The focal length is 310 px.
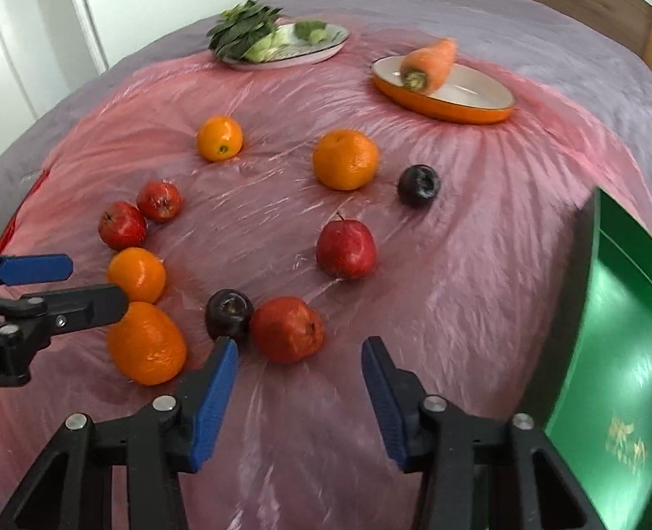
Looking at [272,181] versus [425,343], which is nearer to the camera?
[425,343]

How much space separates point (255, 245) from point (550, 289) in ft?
0.595

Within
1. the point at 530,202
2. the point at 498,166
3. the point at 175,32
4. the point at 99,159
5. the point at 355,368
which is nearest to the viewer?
the point at 355,368

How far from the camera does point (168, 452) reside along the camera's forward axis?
5.8 cm

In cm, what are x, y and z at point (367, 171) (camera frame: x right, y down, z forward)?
(2.8, -6.1, 19.8)

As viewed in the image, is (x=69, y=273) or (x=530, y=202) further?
(x=530, y=202)

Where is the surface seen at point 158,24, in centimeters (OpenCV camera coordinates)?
(-55.8, -84.5, 72.6)

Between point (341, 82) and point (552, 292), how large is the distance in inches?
11.40

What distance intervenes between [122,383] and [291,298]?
10.4cm

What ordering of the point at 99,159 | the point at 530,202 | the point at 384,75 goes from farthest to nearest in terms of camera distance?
1. the point at 384,75
2. the point at 99,159
3. the point at 530,202

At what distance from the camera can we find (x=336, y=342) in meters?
0.144

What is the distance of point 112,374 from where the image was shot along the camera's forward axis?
135 mm

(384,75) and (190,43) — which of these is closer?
(384,75)

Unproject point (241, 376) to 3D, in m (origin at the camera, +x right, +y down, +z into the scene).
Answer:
(-0.038, 0.052, 0.135)

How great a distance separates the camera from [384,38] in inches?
14.71

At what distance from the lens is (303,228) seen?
0.187 m

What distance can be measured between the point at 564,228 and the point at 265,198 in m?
0.216

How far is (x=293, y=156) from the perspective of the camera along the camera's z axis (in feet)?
0.748

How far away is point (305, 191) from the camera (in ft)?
0.679

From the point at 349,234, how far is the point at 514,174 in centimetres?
15.3

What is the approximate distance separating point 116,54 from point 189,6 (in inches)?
13.44

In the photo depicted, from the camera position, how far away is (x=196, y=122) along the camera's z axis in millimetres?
255

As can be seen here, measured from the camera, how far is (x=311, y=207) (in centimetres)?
19.8
